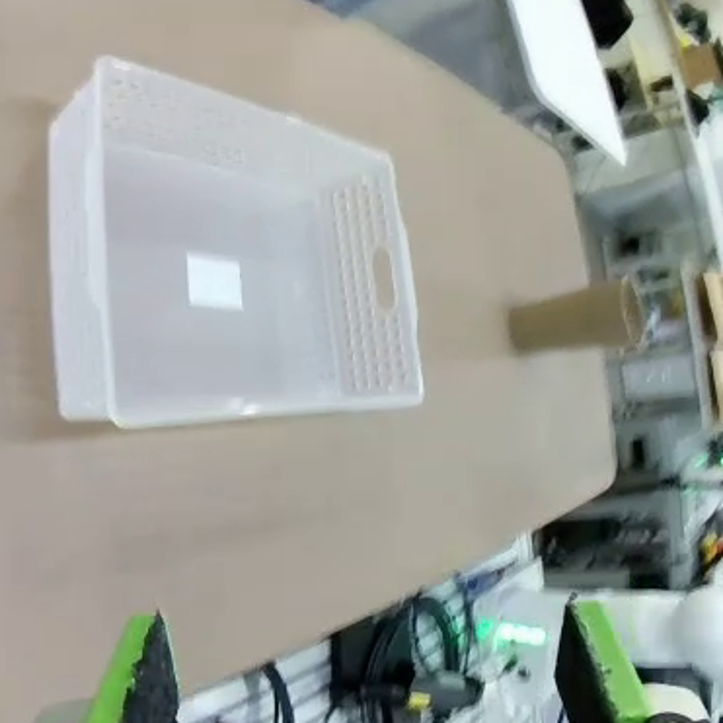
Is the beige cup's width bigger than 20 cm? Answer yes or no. no
